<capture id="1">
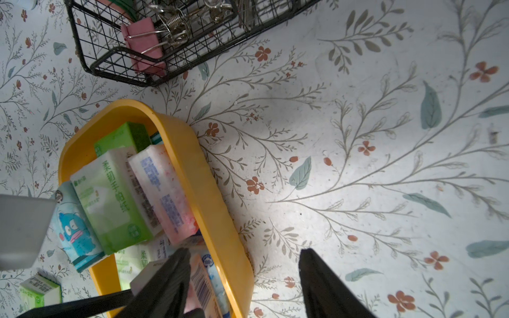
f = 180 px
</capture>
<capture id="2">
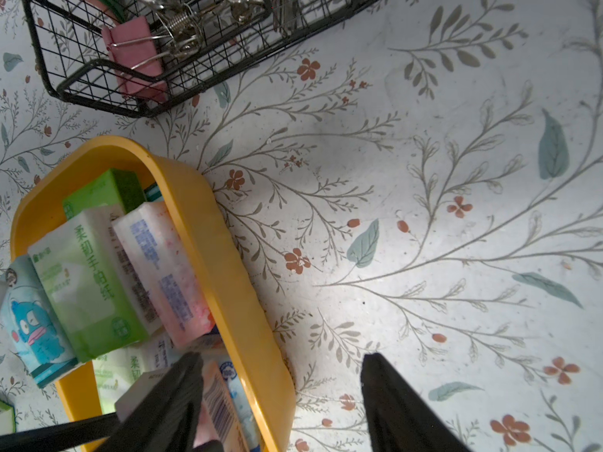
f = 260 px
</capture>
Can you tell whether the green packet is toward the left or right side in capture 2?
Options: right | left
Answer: left
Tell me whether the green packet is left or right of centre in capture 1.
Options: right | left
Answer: left
